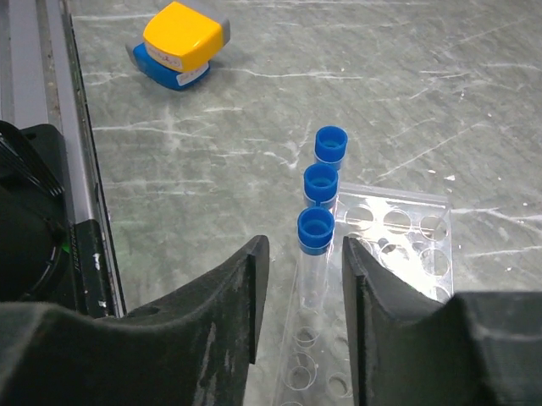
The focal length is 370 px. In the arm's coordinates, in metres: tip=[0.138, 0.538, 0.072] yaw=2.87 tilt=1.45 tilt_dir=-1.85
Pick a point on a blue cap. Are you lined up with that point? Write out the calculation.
Blue cap: pixel (316, 220)
Going straight down, the gripper lands at: (305, 247)
Gap right in the image ≈ 0.004 m
Gap up in the image ≈ 0.000 m
Image right, in the arm's axes = (cos(yaw), sin(yaw)) = (cos(2.87), sin(2.87)) = (-0.963, 0.268)
Image up, in the arm's axes = (-sin(yaw), cos(yaw)) = (-0.268, -0.963)
Move = gap right × image right + gap up × image up = 0.004 × (-0.963, 0.268) + 0.000 × (-0.268, -0.963) = (-0.004, 0.001) m
Goal = tip + move = (0.138, 0.538) + (-0.004, 0.001) = (0.134, 0.539) m
Length of the move = √((-0.004)² + 0.001²) = 0.004 m
Lined up (within 0.02 m)? 0.004 < 0.02, so yes
